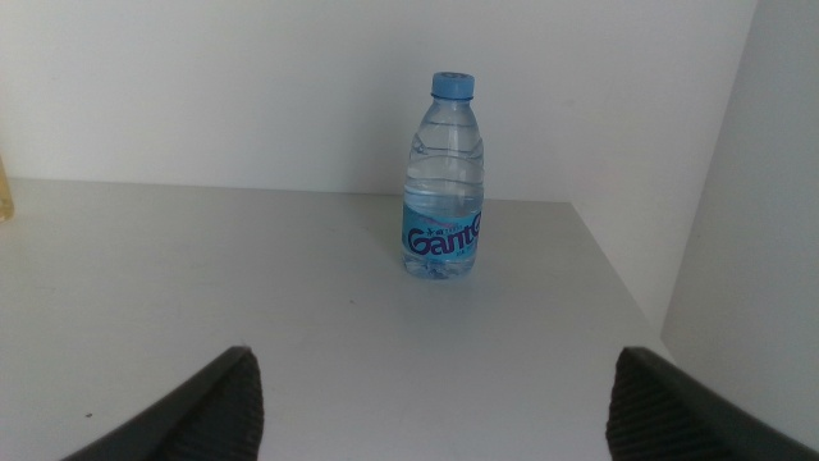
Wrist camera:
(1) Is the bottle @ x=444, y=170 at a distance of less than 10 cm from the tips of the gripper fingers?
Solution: no
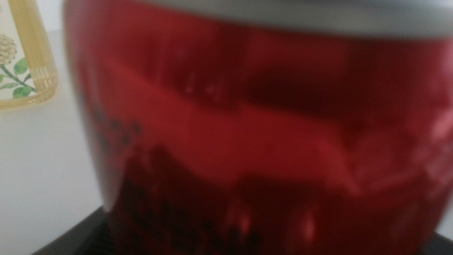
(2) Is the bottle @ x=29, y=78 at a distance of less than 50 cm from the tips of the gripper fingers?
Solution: yes
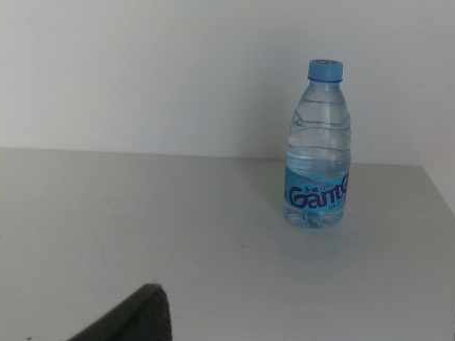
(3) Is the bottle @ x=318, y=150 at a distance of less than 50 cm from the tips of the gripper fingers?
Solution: yes
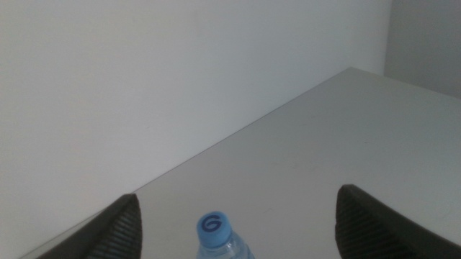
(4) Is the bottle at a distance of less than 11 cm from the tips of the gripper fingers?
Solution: no
